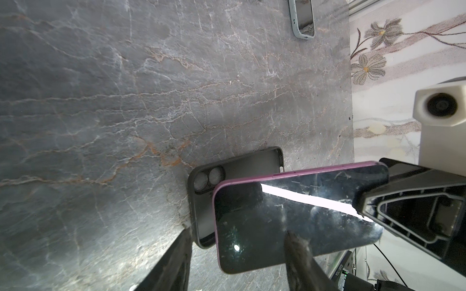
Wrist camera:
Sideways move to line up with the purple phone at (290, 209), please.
Right 4.2 centimeters
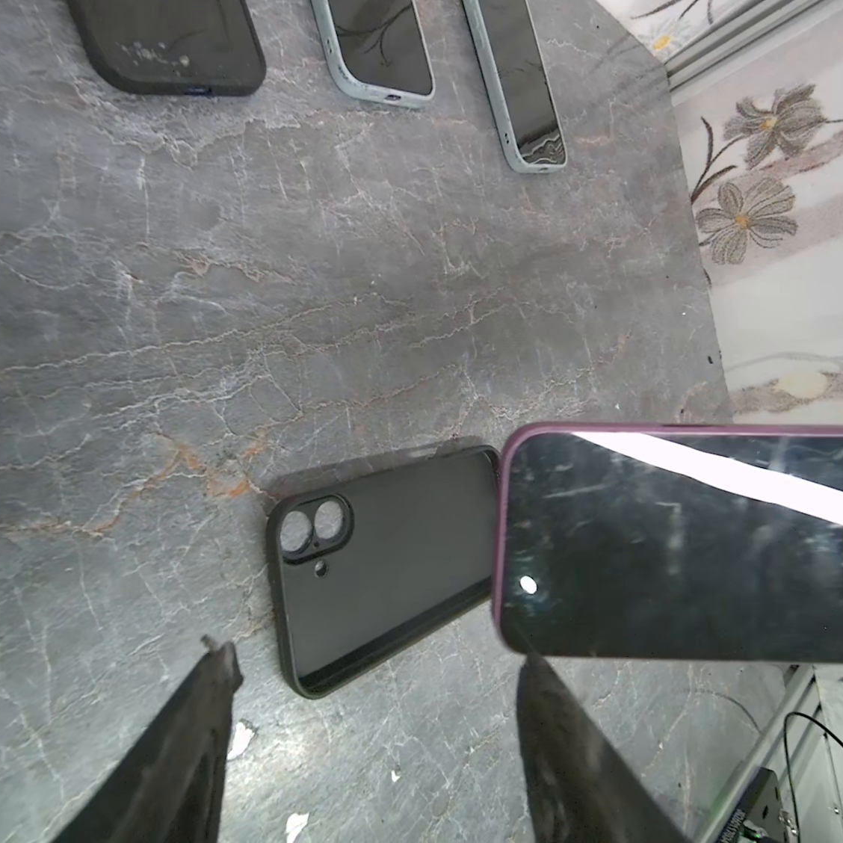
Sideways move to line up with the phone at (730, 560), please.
Right 10.9 centimeters
